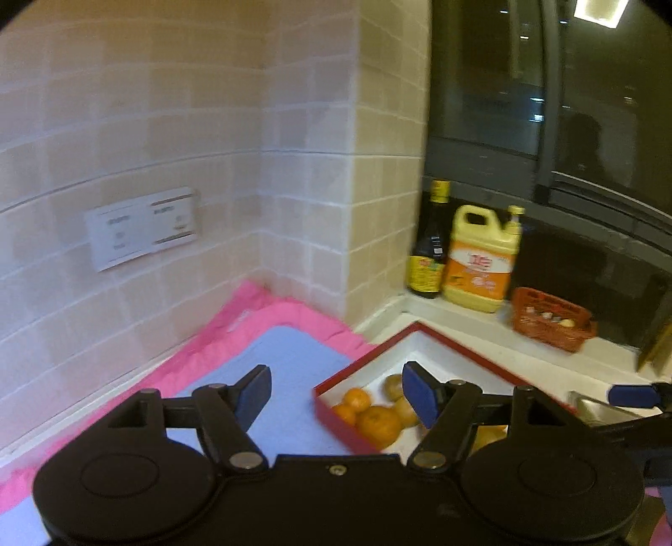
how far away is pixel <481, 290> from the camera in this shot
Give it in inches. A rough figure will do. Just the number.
25
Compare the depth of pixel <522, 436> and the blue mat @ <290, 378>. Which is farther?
blue mat @ <290, 378>
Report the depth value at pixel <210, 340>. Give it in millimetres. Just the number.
515
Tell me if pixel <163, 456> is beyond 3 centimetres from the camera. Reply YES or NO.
YES
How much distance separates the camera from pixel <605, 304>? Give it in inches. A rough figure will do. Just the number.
21
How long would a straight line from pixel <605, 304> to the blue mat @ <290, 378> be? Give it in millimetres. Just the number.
704
